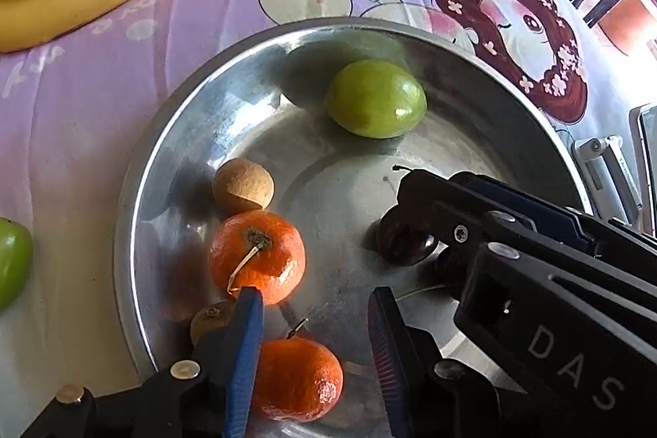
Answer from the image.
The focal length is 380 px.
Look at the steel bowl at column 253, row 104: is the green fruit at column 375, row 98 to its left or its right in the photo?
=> right
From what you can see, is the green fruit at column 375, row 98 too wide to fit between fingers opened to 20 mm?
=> Yes.
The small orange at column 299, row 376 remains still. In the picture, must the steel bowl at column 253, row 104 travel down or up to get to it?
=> down
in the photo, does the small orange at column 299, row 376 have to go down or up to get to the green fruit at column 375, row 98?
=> up
